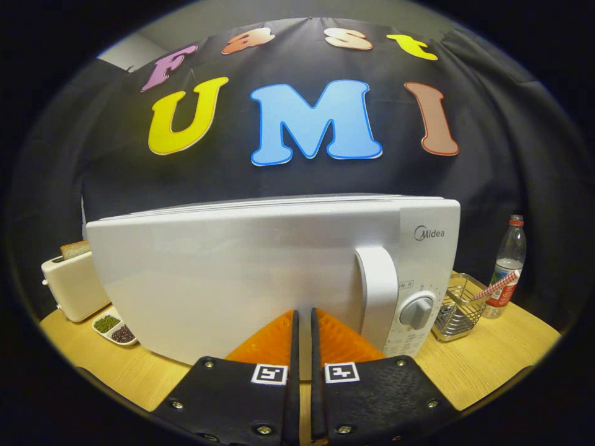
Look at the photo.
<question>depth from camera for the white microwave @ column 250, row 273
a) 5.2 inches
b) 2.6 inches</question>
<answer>a</answer>
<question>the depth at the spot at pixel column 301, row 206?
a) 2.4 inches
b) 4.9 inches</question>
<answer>b</answer>
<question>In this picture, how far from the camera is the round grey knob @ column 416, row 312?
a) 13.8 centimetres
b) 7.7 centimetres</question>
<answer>a</answer>
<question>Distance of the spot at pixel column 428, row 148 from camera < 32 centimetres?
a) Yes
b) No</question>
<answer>b</answer>
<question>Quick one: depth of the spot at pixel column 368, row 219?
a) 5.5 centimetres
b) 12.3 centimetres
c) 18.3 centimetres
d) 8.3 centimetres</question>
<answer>b</answer>
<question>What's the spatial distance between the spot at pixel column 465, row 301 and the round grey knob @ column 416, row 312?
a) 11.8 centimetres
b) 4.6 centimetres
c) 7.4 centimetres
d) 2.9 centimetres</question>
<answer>a</answer>
